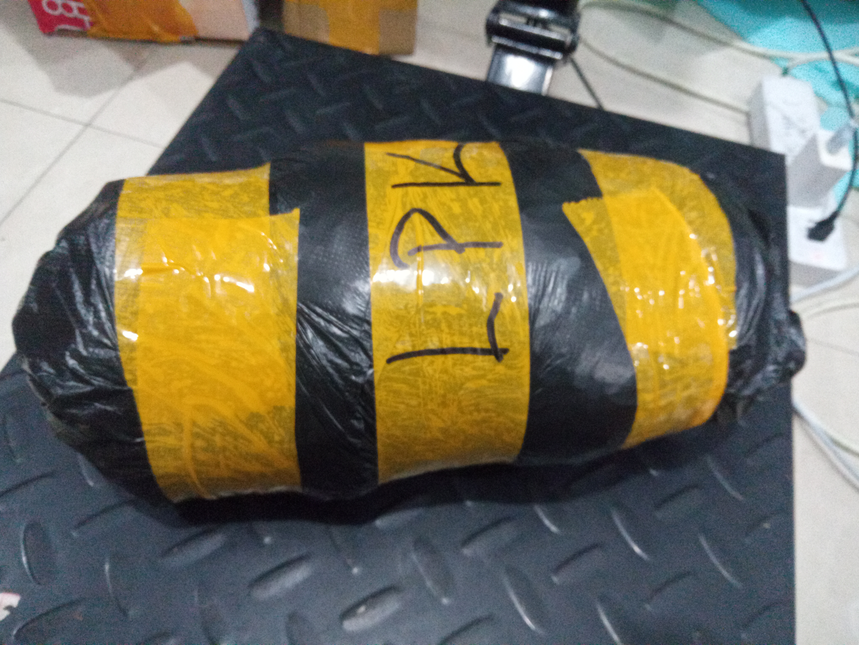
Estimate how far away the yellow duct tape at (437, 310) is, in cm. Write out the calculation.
Edge pixels: (444, 140), (455, 466)
Actual size ≈ 11.9 cm
Size in the image = √((455 - 444)² + (466 - 140)²) = 326 px
Focal length ≈ 690 px
Distance = focal length × actual size / size in the image = 690 × 11.9 / 326 = 25.2 cm
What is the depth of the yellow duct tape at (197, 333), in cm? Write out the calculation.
Edge pixels: (205, 174), (207, 497)
Actual size ≈ 11.4 cm
Size in the image = √((207 - 205)² + (497 - 174)²) = 323 px
Distance = focal length × actual size / size in the image = 690 × 11.4 / 323 = 24.4 cm
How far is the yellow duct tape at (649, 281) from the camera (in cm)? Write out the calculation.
Edge pixels: (619, 154), (690, 428)
Actual size ≈ 10.8 cm
Size in the image = √((690 - 619)² + (428 - 154)²) = 283 px
Distance = focal length × actual size / size in the image = 690 × 10.8 / 283 = 26.3 cm
